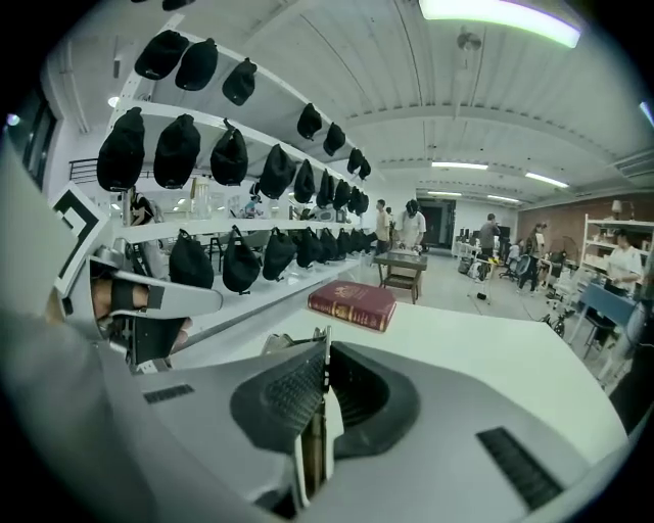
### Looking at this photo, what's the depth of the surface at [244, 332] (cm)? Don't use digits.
One hundred seventeen centimetres.

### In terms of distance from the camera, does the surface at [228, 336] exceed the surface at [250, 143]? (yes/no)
Yes.

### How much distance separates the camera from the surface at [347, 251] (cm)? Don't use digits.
One hundred thirty-three centimetres.

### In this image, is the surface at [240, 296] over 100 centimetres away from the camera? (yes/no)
No.

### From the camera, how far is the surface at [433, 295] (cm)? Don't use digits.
Two hundred twenty-two centimetres.

